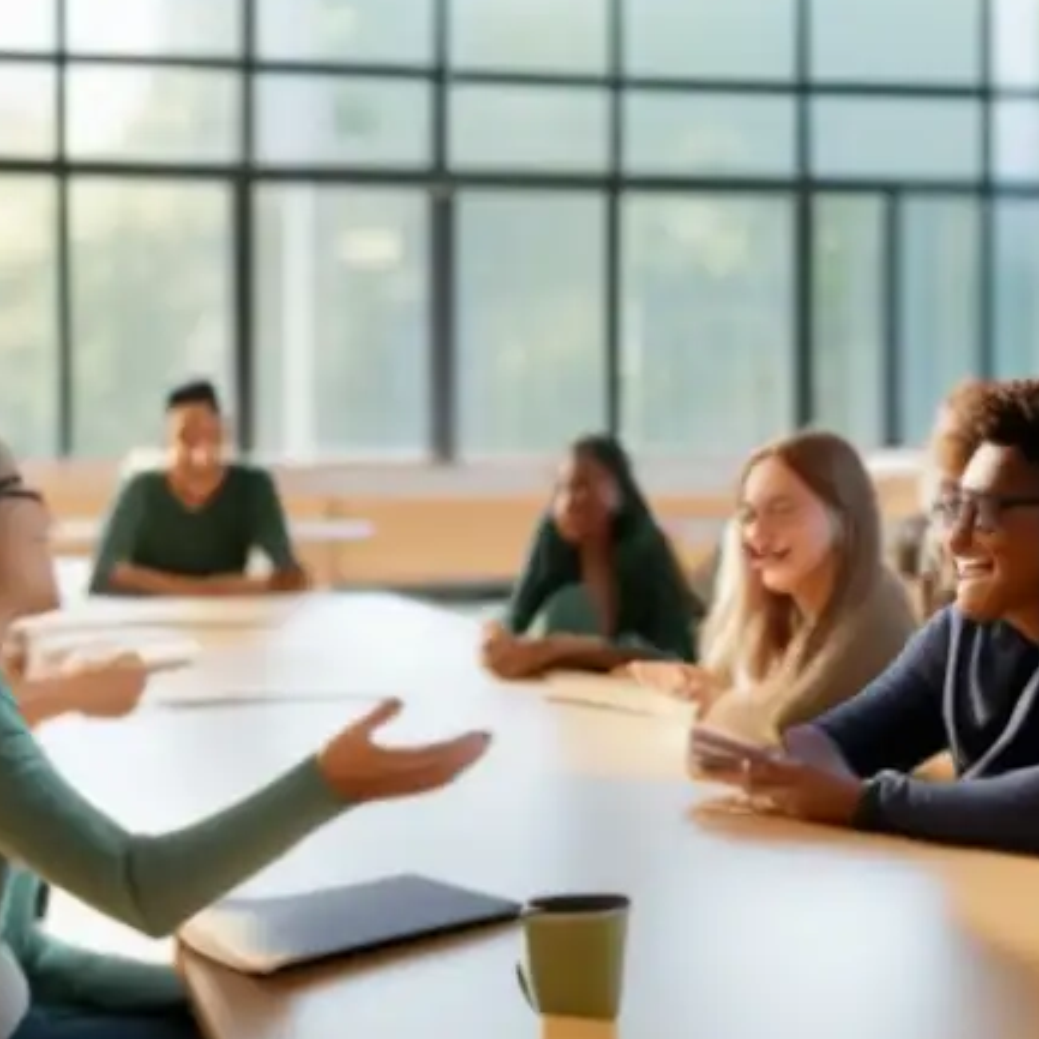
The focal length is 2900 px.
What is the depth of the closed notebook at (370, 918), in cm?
258.2
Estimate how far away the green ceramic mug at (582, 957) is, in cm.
219.9
